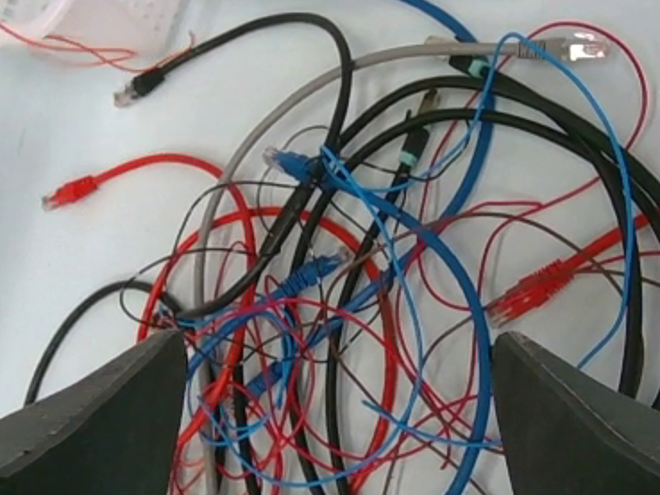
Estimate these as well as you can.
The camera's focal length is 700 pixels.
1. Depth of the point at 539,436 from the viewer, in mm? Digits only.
113
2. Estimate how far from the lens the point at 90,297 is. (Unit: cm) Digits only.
48.2
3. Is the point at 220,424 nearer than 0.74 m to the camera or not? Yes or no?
yes
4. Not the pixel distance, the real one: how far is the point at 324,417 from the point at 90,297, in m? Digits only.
0.208
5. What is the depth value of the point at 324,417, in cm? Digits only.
36.3
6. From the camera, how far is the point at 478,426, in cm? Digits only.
30.1
